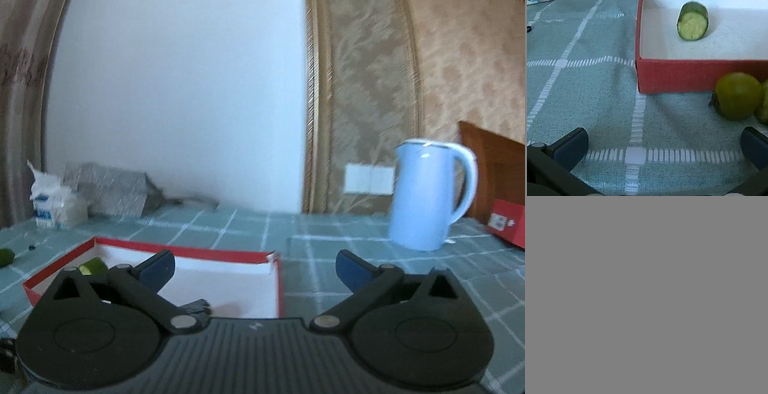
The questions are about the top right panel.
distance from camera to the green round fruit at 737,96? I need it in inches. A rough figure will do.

6in.

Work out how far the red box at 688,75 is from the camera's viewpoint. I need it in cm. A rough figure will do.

18cm.

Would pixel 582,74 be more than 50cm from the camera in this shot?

No.

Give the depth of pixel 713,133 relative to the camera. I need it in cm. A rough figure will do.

16cm.

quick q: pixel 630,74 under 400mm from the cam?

Yes.

